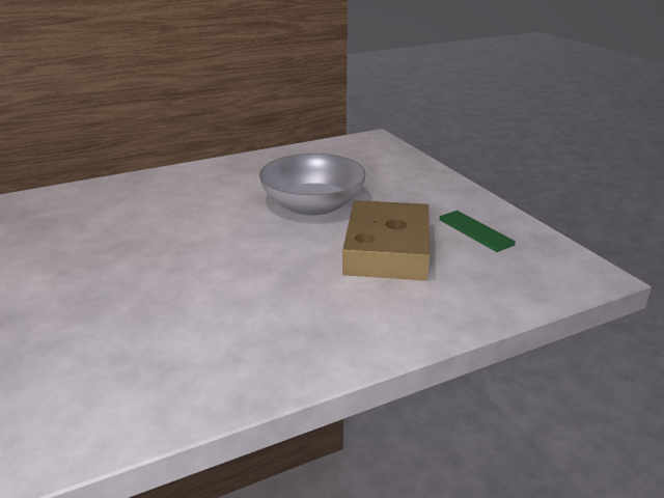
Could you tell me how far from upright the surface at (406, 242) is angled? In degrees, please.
90
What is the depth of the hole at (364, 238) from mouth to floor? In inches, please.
0.4
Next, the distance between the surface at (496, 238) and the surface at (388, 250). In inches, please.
5.9
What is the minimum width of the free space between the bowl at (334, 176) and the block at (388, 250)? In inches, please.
0.4
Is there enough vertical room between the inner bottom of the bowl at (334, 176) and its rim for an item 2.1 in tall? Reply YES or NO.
NO
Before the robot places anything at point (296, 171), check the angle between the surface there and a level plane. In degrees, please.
54
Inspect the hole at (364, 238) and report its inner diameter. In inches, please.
0.8
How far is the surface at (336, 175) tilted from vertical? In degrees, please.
40
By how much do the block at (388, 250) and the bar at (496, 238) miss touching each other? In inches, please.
1.0
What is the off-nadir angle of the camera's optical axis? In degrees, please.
60
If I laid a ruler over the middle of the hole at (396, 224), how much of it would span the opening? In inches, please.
1.0
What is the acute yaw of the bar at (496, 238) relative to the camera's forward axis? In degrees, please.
34
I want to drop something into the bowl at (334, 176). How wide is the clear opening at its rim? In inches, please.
5.1
